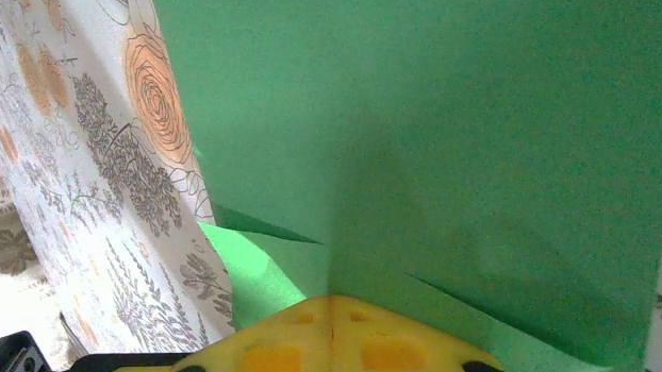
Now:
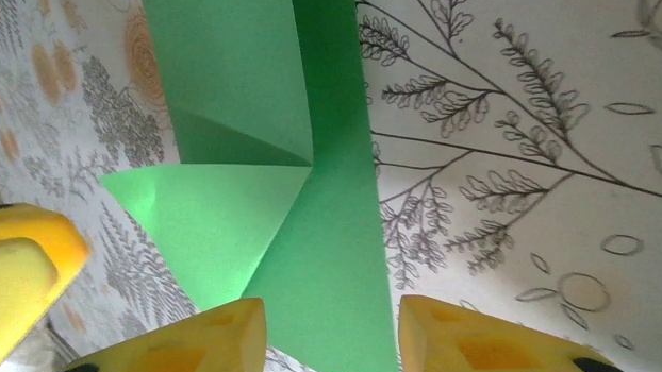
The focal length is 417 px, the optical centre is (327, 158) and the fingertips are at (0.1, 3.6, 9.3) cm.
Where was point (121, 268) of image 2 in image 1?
[131, 310]
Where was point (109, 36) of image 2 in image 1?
[104, 53]
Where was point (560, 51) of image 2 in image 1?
out of view
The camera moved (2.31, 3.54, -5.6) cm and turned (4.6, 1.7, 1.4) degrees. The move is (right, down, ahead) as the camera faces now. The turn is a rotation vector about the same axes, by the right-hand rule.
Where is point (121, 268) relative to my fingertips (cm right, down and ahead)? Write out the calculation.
Match in image 1: (131, 310)
Lens distortion: small
Without the rotation = (131, 310) rotated by (-4.6, -1.7, -1.4) degrees = (113, 357)
Shift in y = 357 - 268 = 89 px
Pixels from centre = 357 - 158 = 199 px
Depth = (focal length · move down - pixels from centre · move ahead) / shift = (417 · 3.54 - 199 · (-5.6)) / 89 = (1476.18 - (-1114.4)) / 89 = 2590.58 / 89 = 29.1 cm
Right of the camera ≈ -14.5 cm
Down from the camera ≈ 7.8 cm
From the fingertips = (right, down, depth) - fingertips = (-14.5, 7.8, 29.1) - (0.1, 3.6, 9.3) = (-14.6, 4.2, 19.8) cm
Would closing now pinch that exact spot? no
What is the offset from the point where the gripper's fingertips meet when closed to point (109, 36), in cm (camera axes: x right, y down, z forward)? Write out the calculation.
Match in image 1: (104, 53)
Lens distortion: small
Without the rotation = (104, 53) rotated by (-4.6, -1.7, -1.4) degrees = (90, 92)
Shift in y = 92 - 36 = 56 px
Pixels from centre = 92 - 158 = -66 px
Depth = (focal length · move down - pixels from centre · move ahead) / shift = (417 · 3.54 - (-66) · (-5.6)) / 56 = (1476.18 - 369.6) / 56 = 1106.58 / 56 = 19.8 cm
Right of the camera = (x - centre x) · depth / focal length = (109 - 327) · 19.8 / 417 = -10.4 cm
Down from the camera = (y - centre y) · depth / focal length = (36 - 158) · 19.8 / 417 = -5.8 cm
From the fingertips = (right, down, depth) - fingertips = (-10.4, -5.8, 19.8) - (0.1, 3.6, 9.3) = (-10.5, -9.4, 10.5) cm
Would closing now pinch that exact spot? no
